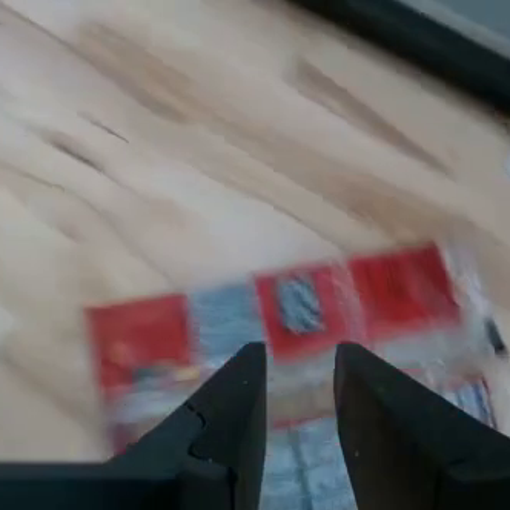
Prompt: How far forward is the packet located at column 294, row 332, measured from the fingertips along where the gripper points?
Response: That'd be 8.9 cm.

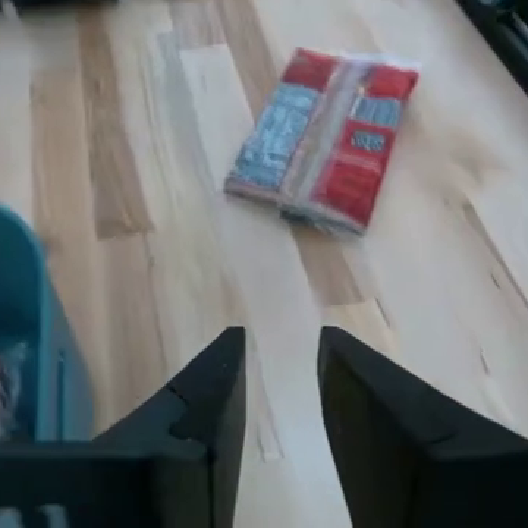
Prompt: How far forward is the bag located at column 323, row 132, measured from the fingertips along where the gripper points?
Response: That'd be 28.0 cm.

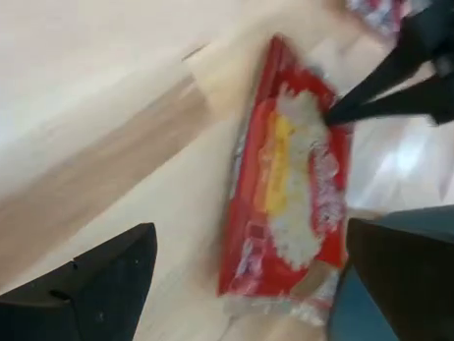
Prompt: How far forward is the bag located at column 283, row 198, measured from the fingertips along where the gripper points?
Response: That'd be 9.2 cm.

